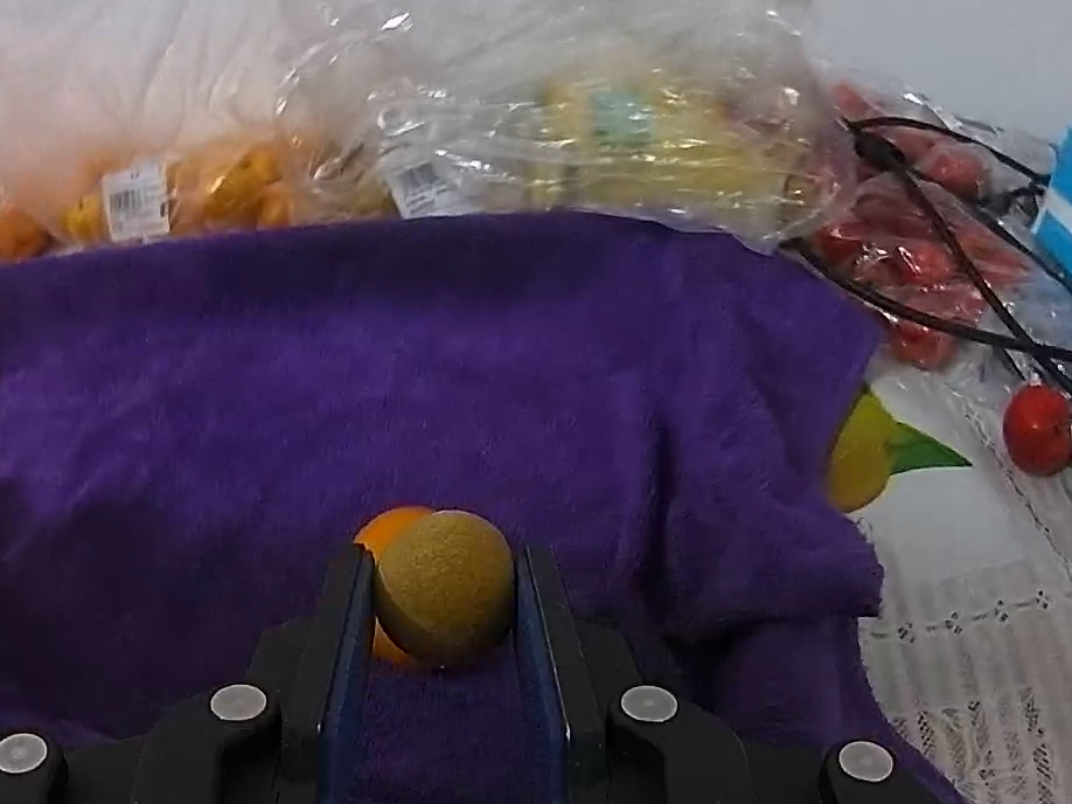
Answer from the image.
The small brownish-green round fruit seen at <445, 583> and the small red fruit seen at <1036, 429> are 19 cm apart.
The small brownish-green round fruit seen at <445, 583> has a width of 2 cm.
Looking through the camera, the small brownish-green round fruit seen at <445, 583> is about 11 cm away.
